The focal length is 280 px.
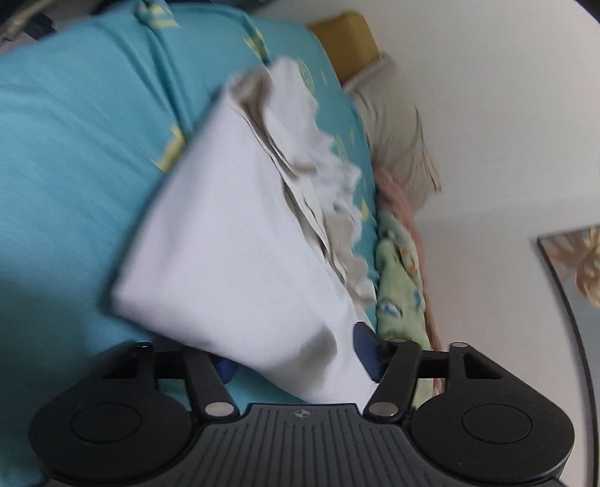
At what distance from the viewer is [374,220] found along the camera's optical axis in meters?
0.852

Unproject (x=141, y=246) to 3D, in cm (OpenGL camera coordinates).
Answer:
(-7.2, 0.7, -10.9)

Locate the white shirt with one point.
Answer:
[232,255]

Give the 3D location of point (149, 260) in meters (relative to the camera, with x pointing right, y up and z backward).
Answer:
(-0.067, 0.000, -0.108)

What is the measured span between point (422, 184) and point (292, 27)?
847 mm

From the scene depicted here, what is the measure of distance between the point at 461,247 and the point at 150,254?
4.504 ft

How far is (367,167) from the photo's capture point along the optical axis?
2.942 ft

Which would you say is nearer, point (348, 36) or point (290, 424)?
point (290, 424)

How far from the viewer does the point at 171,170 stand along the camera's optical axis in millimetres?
155

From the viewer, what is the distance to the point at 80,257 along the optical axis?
98 millimetres

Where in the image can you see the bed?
(67,157)

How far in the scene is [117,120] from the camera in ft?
0.396

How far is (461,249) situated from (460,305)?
326mm

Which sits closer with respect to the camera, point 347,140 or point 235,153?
point 235,153

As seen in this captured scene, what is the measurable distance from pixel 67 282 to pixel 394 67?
3.623ft

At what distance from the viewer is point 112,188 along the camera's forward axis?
0.117 m

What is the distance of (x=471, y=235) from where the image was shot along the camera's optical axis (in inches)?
47.84

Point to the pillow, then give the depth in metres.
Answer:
(394, 131), 0.905 metres

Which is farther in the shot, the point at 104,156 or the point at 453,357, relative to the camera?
the point at 104,156

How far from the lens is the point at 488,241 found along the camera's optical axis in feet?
3.760
